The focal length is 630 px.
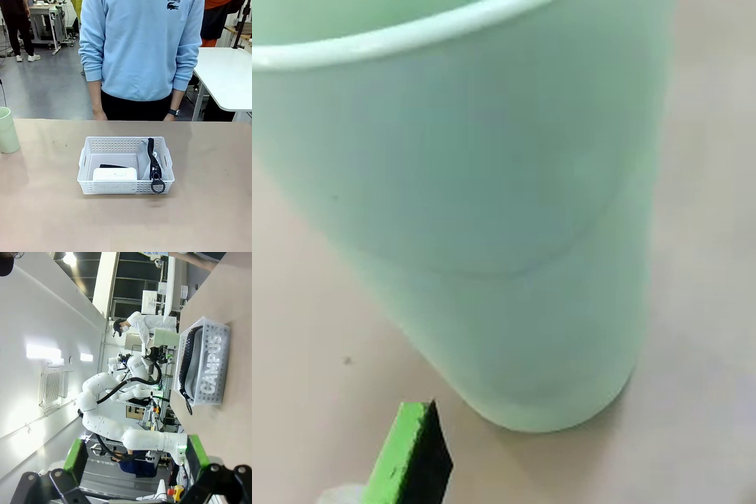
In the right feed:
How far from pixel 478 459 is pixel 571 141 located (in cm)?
14.3

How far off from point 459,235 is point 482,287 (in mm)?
18

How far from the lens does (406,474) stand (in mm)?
118

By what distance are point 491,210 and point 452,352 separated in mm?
60

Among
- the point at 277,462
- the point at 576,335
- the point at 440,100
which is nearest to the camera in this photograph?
the point at 440,100

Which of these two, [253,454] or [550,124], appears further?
[253,454]

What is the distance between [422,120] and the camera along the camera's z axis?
0.234ft

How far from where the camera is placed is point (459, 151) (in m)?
0.08

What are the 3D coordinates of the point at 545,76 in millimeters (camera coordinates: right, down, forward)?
(5, -21, 72)

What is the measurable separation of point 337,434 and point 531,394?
8.7 cm

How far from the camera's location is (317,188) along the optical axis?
87 millimetres

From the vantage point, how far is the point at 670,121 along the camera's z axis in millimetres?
265

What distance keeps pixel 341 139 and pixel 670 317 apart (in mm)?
164

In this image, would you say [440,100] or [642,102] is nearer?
[440,100]

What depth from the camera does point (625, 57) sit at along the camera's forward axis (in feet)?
0.27

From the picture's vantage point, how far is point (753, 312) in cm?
20.9

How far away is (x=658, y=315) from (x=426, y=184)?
5.97 inches

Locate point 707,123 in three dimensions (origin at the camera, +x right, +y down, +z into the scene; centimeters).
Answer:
(8.8, -5.6, 26.1)

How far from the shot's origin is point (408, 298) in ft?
0.38

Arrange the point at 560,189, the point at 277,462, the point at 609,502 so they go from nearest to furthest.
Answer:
the point at 560,189 < the point at 609,502 < the point at 277,462

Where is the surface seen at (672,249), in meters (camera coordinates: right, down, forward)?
(0.063, -0.001, 0.230)

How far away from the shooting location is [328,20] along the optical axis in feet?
0.40

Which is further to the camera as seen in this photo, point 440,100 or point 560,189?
point 560,189
